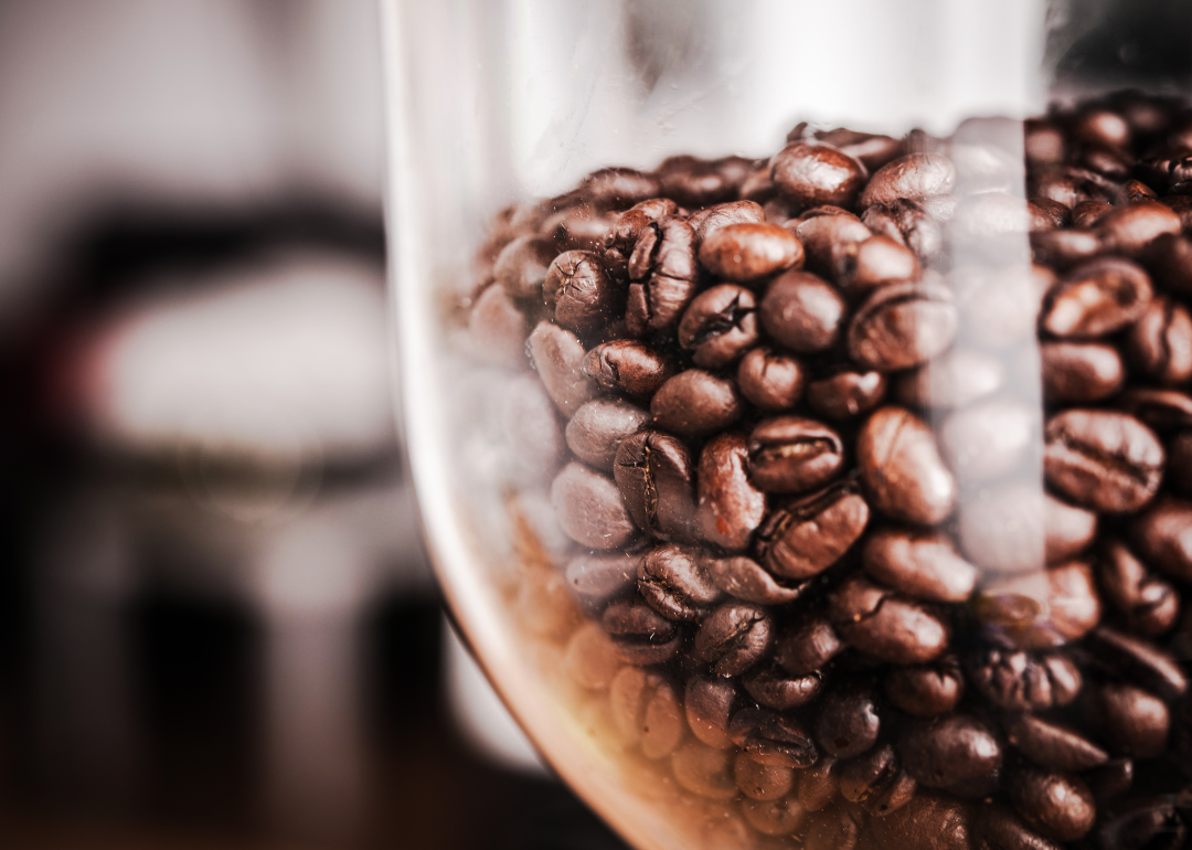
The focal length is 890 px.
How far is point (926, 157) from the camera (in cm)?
8.9
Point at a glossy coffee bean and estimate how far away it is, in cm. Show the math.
Pixel: (904, 467)
Edge pixels: (874, 414), (935, 522)
Apparent span = √((935 - 874)² + (522 - 414)²) = 124 px
Physical span ≈ 1.1 cm
Distance = focal length · physical span / apparent span = 890 · 1.1 / 124 = 7.9 cm
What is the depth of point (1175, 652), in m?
0.077
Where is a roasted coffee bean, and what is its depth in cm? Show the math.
Pixel: (1103, 459)
Edge pixels: (1044, 437), (1159, 480)
Apparent span = √((1159 - 1044)² + (480 - 437)²) = 123 px
Physical span ≈ 1.1 cm
Distance = focal length · physical span / apparent span = 890 · 1.1 / 123 = 8.0 cm
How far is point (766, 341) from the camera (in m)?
0.088
